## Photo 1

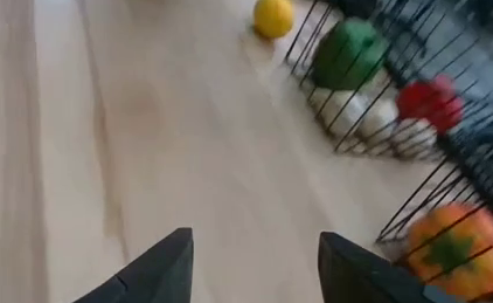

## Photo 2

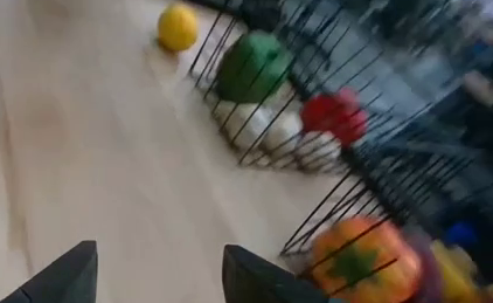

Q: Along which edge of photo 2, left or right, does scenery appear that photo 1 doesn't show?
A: right
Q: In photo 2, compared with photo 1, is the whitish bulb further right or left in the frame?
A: left
